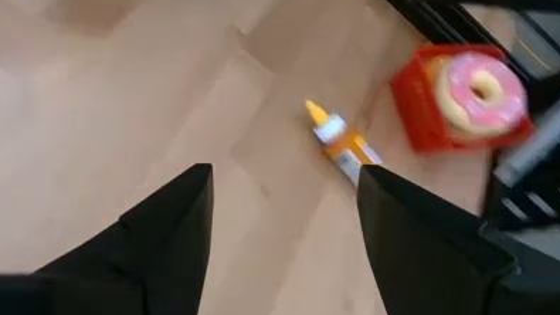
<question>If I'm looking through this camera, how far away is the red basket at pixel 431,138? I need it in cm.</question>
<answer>46.8cm</answer>
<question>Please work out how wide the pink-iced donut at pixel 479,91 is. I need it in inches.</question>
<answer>3.4in</answer>
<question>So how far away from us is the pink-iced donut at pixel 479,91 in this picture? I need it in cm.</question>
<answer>44.8cm</answer>
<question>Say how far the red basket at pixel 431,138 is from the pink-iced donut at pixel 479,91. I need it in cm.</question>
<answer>6.5cm</answer>
